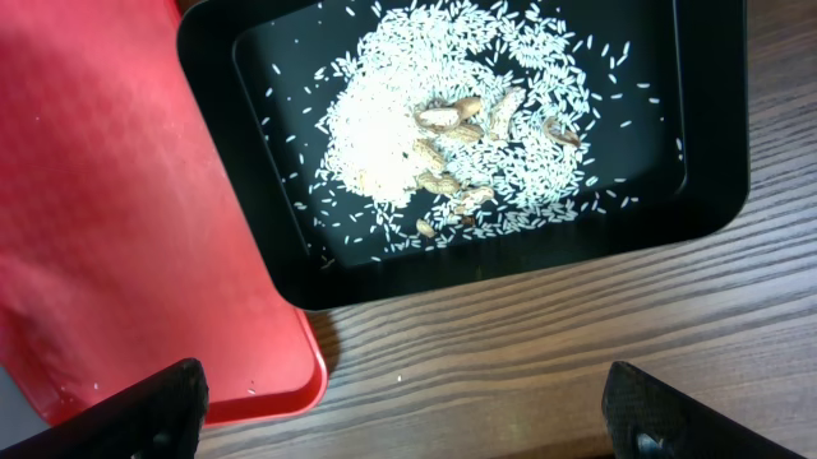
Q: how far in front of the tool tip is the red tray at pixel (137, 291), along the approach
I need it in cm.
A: Around 20.5 cm forward.
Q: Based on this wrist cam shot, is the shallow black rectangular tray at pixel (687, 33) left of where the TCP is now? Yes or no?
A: no
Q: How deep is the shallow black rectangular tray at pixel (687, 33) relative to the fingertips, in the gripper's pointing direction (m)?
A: Approximately 0.165 m.
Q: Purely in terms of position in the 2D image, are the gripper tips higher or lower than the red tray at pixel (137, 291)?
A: The gripper tips are lower in the 2D image.
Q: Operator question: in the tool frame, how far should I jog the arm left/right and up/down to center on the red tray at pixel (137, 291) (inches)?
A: The gripper should go 8.5 in left and 4.4 in down.
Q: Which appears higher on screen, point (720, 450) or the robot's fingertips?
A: The robot's fingertips are higher in the image.
